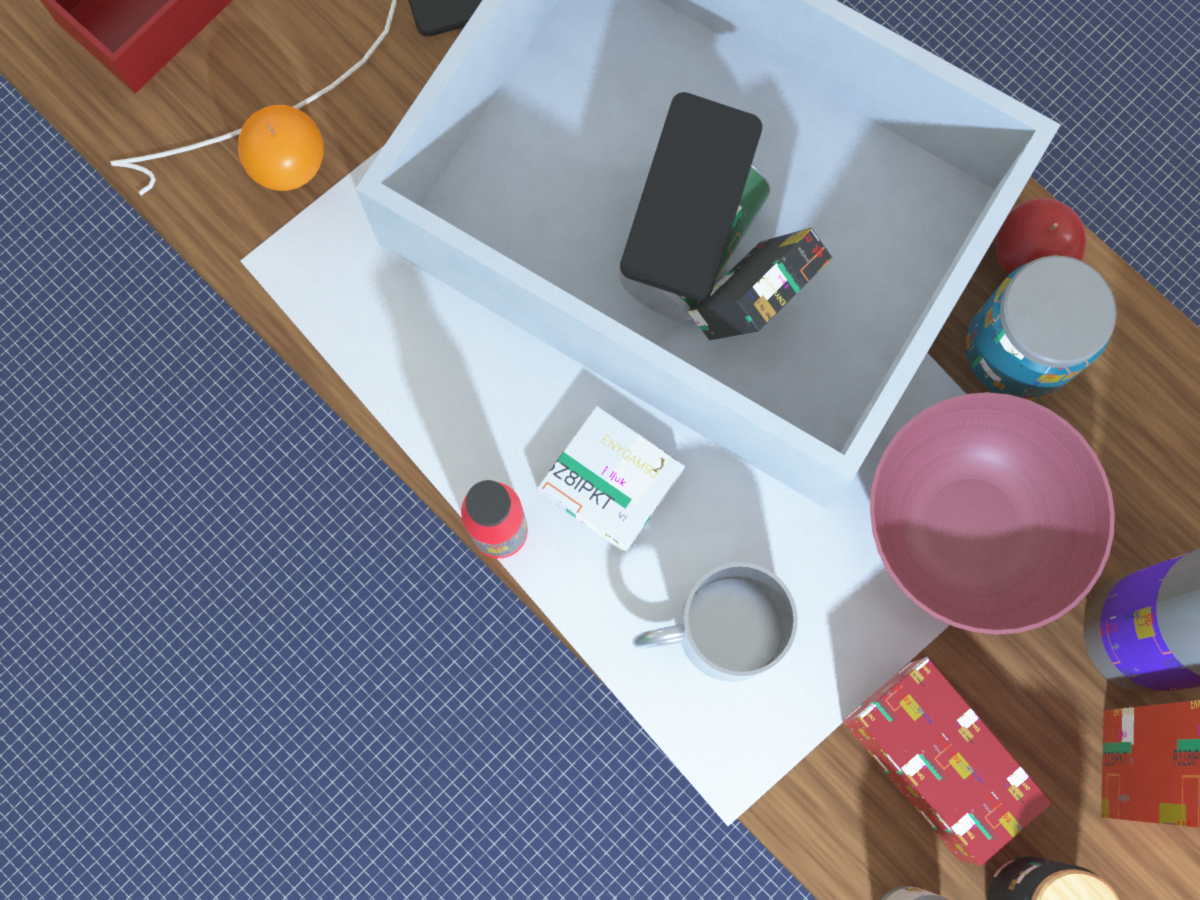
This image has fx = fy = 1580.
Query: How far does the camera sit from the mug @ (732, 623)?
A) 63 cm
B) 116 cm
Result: B
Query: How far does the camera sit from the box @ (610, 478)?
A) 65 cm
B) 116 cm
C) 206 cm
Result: B
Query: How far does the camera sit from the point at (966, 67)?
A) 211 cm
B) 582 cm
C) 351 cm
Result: A
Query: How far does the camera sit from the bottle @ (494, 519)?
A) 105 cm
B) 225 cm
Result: A
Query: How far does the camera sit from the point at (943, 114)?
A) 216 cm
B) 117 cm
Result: B
